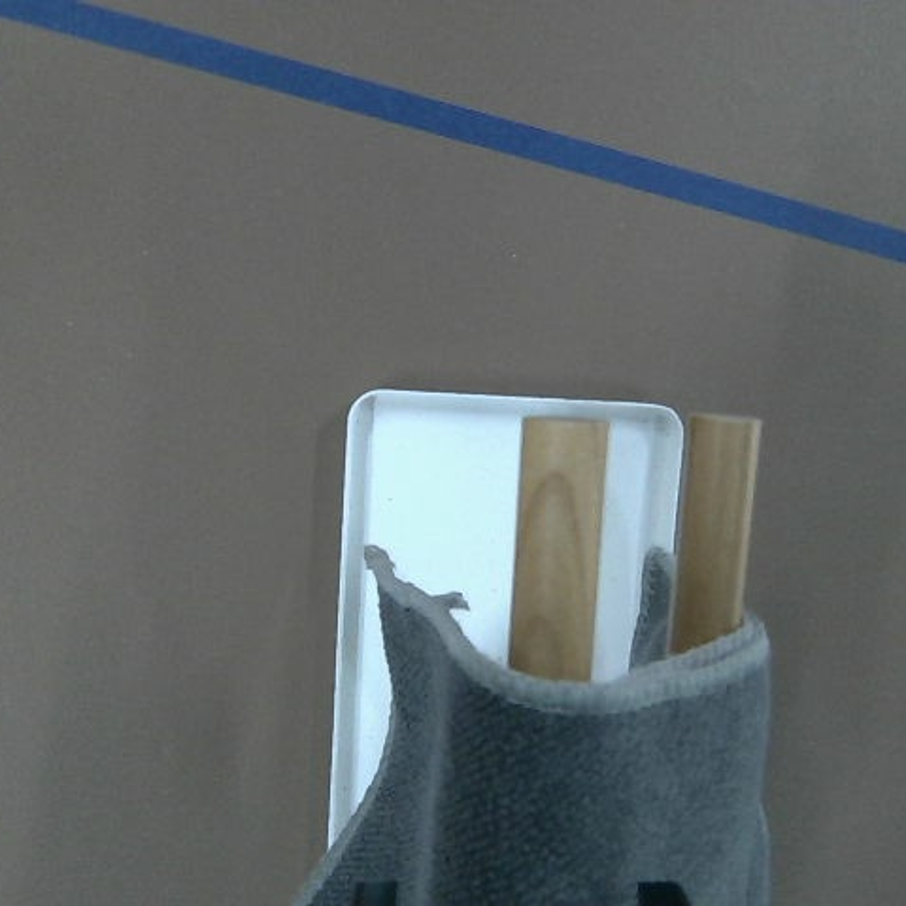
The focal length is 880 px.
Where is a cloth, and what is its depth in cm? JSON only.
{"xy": [523, 791], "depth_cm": 14.2}
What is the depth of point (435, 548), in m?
0.277
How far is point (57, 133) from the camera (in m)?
0.255
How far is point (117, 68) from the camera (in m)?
0.255
